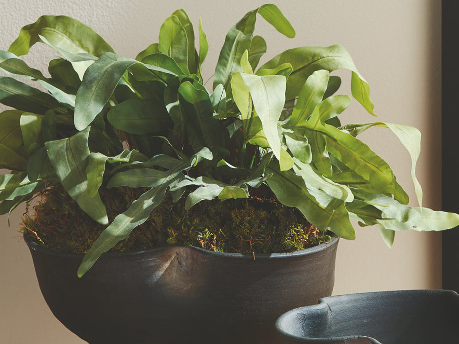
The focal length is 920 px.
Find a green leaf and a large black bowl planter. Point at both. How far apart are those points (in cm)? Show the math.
Green leaf: at (2, 90), depth ≈ 91.0 cm
Large black bowl planter: at (184, 325), depth ≈ 87.9 cm
Offset in the image plane ≈ 29.2 cm
Depth offset = 91.0 − 87.9 = 3.1 cm
Straight-line distance = √(offset in the image plane² + depth offset²) = √(29.2² + 3.1²) = 29.4 cm
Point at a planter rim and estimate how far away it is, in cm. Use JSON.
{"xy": [191, 247], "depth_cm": 86.4}
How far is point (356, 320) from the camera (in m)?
0.882
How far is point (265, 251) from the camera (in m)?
0.881
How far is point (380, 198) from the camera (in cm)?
89.8
